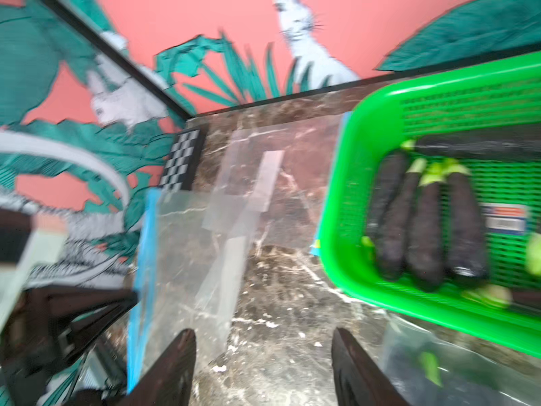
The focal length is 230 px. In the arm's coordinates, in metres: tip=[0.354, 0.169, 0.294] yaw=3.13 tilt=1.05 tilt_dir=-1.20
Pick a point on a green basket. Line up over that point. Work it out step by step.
Green basket: pixel (528, 88)
Spot straight below the gripper: (377, 336)
Offset right in the image ≈ 0.206 m
Offset up in the image ≈ 0.220 m
Image right, in the arm's axes = (cos(yaw), sin(yaw)) = (cos(3.13), sin(3.13)) = (-1.000, 0.012)
Image up, in the arm's axes = (-sin(yaw), cos(yaw)) = (-0.012, -1.000)
Move = offset right * image right + offset up * image up = 0.206 * (-1.000, 0.012) + 0.220 * (-0.012, -1.000) = (-0.209, -0.218) m
New position = tip + move = (0.354, 0.169) + (-0.209, -0.218) = (0.145, -0.049) m
Distance to move = sqrt((-0.209)^2 + (-0.218)^2) = 0.302 m
Lined up already (within 0.02 m)? 0.302 >= 0.02, so no
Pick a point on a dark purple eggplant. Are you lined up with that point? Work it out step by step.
Dark purple eggplant: pixel (468, 261)
Spot straight below the gripper: (377, 336)
Offset right in the image ≈ 0.113 m
Offset up in the image ≈ 0.069 m
Image right, in the arm's axes = (cos(yaw), sin(yaw)) = (cos(3.13), sin(3.13)) = (-1.000, 0.012)
Image up, in the arm's axes = (-sin(yaw), cos(yaw)) = (-0.012, -1.000)
Move = offset right * image right + offset up * image up = 0.113 * (-1.000, 0.012) + 0.069 * (-0.012, -1.000) = (-0.114, -0.068) m
New position = tip + move = (0.354, 0.169) + (-0.114, -0.068) = (0.240, 0.101) m
Distance to move = sqrt((-0.114)^2 + (-0.068)^2) = 0.133 m
Lined up (within 0.02 m)? 0.133 >= 0.02, so no
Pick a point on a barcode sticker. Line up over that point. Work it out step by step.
Barcode sticker: pixel (506, 217)
Spot straight below the gripper: (377, 336)
Offset right in the image ≈ 0.168 m
Offset up in the image ≈ 0.119 m
Image right, in the arm's axes = (cos(yaw), sin(yaw)) = (cos(3.13), sin(3.13)) = (-1.000, 0.012)
Image up, in the arm's axes = (-sin(yaw), cos(yaw)) = (-0.012, -1.000)
Move = offset right * image right + offset up * image up = 0.168 * (-1.000, 0.012) + 0.119 * (-0.012, -1.000) = (-0.169, -0.117) m
New position = tip + move = (0.354, 0.169) + (-0.169, -0.117) = (0.185, 0.052) m
Distance to move = sqrt((-0.169)^2 + (-0.117)^2) = 0.206 m
Lined up already (within 0.02 m)? 0.206 >= 0.02, so no
